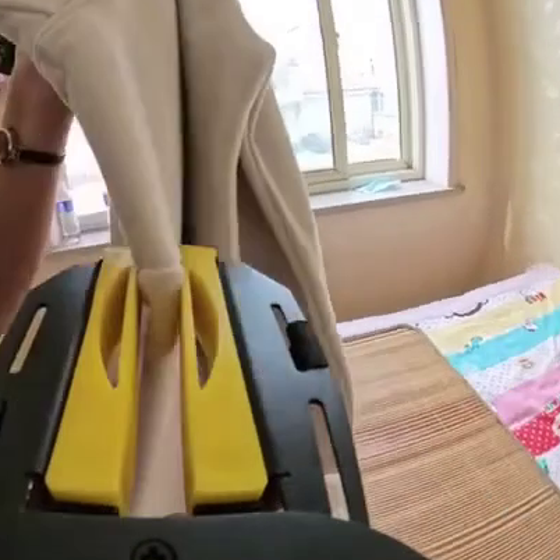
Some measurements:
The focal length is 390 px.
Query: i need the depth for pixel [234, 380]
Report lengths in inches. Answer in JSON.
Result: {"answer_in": 3}
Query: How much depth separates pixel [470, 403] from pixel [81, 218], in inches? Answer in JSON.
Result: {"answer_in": 19}
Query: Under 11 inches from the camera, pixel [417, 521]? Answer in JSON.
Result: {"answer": false}
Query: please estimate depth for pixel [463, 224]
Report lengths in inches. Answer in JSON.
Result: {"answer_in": 69}
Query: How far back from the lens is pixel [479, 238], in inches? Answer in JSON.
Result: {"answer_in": 71}
